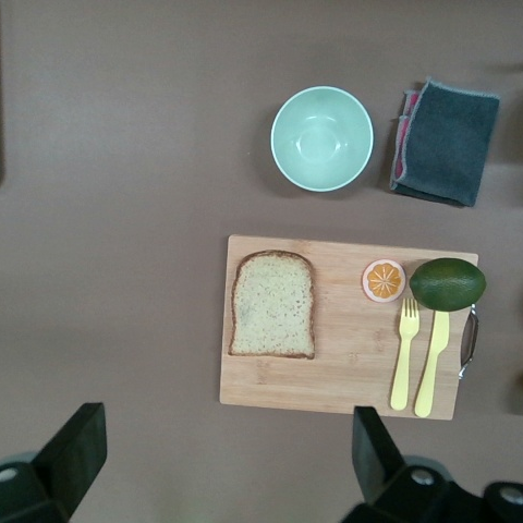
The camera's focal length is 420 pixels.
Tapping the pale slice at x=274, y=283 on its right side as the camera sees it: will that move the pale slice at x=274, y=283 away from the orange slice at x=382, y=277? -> yes
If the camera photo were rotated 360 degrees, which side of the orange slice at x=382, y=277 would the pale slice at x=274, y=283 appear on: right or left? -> left
